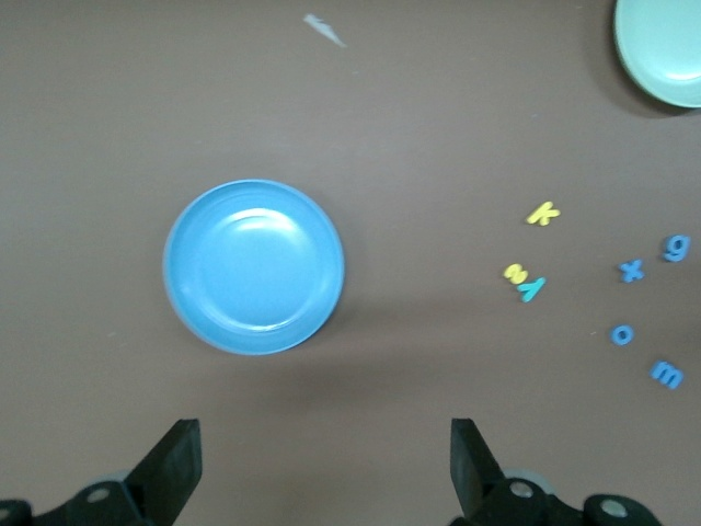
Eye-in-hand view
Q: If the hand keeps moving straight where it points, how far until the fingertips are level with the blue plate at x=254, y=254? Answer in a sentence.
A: Measured along the approach axis, the fingertips are short of the blue plate at x=254, y=254 by 0.332m.
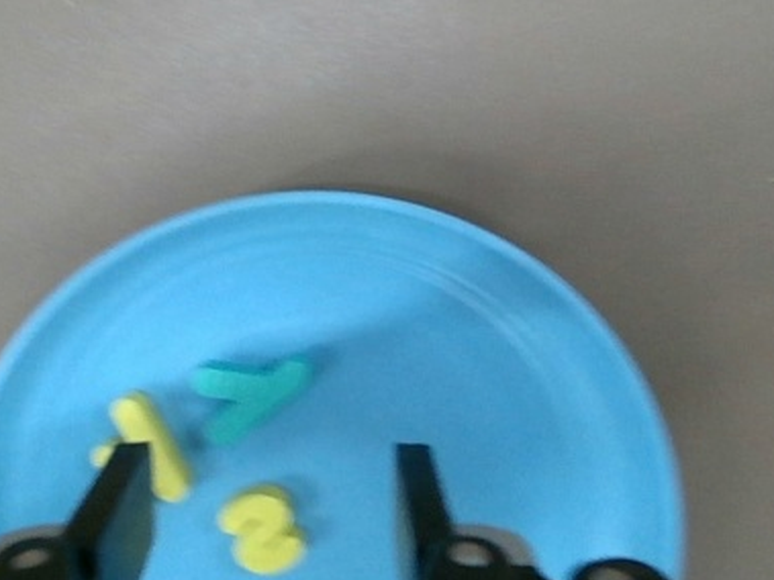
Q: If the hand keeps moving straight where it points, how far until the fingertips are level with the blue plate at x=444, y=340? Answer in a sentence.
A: Measured along the approach axis, the fingertips are short of the blue plate at x=444, y=340 by 0.064m.
